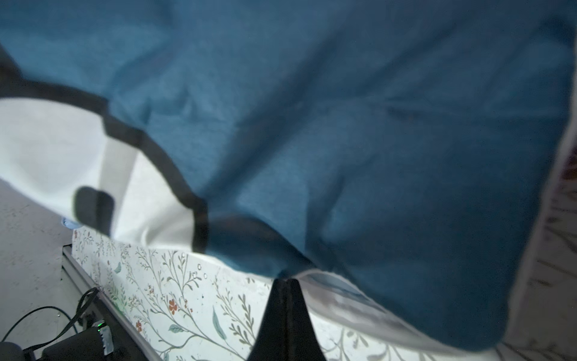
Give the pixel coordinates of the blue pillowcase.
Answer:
(343, 124)

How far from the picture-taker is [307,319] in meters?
0.069

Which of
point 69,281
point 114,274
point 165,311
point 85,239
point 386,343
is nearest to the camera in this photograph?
point 386,343

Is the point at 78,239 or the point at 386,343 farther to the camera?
the point at 78,239

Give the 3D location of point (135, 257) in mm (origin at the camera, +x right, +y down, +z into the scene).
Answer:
(-210, 104, 281)

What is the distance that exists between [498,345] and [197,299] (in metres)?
0.224

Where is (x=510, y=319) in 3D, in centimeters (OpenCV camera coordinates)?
(9.8, 5.8, 8.8)

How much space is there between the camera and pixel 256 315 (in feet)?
0.541

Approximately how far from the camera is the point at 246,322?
0.170 meters

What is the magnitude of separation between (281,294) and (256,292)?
100 millimetres

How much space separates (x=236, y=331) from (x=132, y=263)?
0.207 metres

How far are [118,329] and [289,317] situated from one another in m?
0.349

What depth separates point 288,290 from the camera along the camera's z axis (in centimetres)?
8.2

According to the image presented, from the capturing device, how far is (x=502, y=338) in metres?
0.088

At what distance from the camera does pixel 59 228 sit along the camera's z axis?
18.62 inches

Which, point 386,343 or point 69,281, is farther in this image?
point 69,281

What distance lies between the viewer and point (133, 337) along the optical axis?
27.8cm

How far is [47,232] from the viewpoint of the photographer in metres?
0.462
